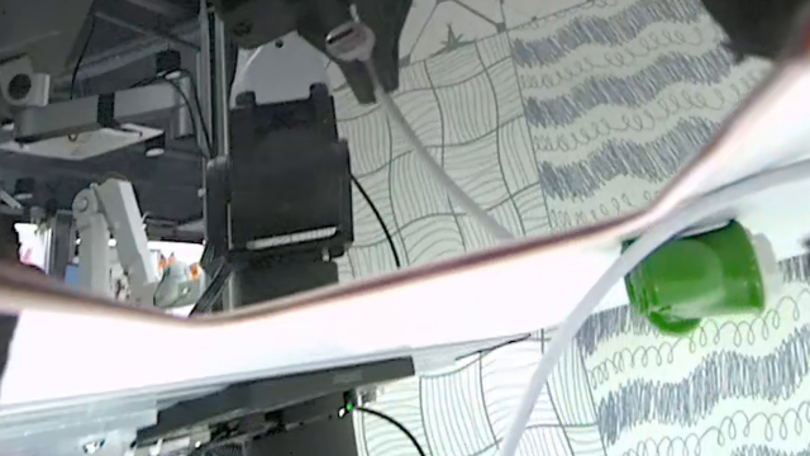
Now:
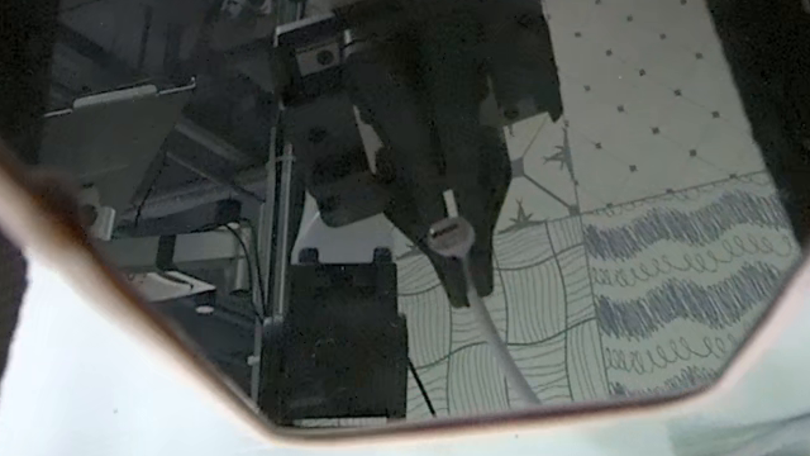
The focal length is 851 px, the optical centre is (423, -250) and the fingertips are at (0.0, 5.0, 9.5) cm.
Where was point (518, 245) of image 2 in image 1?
[450, 65]
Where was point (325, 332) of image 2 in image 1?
[268, 165]
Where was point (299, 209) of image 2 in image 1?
[233, 55]
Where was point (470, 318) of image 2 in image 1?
[397, 126]
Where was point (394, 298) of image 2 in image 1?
[333, 126]
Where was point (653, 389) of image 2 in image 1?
[588, 193]
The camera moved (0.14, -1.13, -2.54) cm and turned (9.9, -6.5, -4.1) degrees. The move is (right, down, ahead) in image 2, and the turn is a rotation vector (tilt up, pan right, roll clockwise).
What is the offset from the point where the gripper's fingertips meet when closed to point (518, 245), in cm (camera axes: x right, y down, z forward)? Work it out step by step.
In image 1: (450, 65)
Lens distortion: small
Corrected for the turn = (450, 65) rotated by (-9.9, 6.5, 4.1) degrees = (524, 254)
Shift in y = 254 - 245 = 9 px, too small to triangulate
Estimated depth: about 9.6 cm
Right of the camera: about 1.1 cm
Down from the camera: about 5.2 cm
Offset = (right, down, depth) - fingertips = (1.1, 5.2, 9.6) - (0.0, 5.0, 9.5) = (1.1, 0.2, 0.1) cm
Between the fingers? yes
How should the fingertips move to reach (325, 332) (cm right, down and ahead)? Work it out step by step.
In image 1: (268, 165)
Lens distortion: small, but non-square pixels can throw off triangulation
Estimated depth: about 10.6 cm
Right of the camera: about -1.2 cm
Down from the camera: about 6.8 cm
Offset = (right, down, depth) - fingertips = (-1.2, 6.8, 10.6) - (0.0, 5.0, 9.5) = (-1.2, 1.8, 1.1) cm
Between the fingers? no
